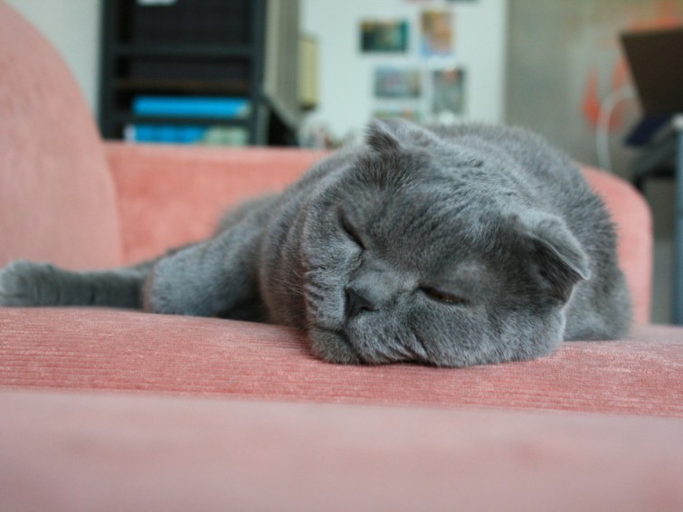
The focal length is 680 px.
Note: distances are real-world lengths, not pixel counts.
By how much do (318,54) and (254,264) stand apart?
9.87 ft

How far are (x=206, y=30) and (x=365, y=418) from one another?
2.37m

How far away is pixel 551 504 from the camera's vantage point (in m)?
0.38

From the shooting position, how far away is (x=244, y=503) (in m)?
0.37

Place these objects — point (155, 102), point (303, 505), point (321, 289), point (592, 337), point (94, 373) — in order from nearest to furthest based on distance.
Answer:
point (303, 505)
point (94, 373)
point (321, 289)
point (592, 337)
point (155, 102)

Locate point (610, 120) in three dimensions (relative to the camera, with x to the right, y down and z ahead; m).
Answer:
(1.43, -0.72, 3.62)

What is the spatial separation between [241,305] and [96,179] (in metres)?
0.68

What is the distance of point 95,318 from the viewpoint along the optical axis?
0.86m

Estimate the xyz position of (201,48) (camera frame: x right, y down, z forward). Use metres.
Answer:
(-0.52, -0.78, 2.52)

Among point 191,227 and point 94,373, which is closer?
point 94,373

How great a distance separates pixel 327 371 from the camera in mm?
701

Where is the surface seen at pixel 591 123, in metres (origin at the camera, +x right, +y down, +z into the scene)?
(1.34, -0.71, 3.66)

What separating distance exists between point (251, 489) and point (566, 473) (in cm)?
18

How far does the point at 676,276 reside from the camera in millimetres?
2459

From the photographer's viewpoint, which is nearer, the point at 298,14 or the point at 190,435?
the point at 190,435

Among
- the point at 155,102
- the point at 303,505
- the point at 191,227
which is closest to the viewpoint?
the point at 303,505

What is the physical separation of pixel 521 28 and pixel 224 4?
6.15 feet

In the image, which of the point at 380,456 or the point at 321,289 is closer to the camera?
the point at 380,456

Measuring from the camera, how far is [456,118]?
3.76m

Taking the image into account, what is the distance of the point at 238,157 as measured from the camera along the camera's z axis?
199 centimetres

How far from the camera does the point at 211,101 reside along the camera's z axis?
2598 millimetres

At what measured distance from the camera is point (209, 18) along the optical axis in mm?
2547

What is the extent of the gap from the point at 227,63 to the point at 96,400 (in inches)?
90.2
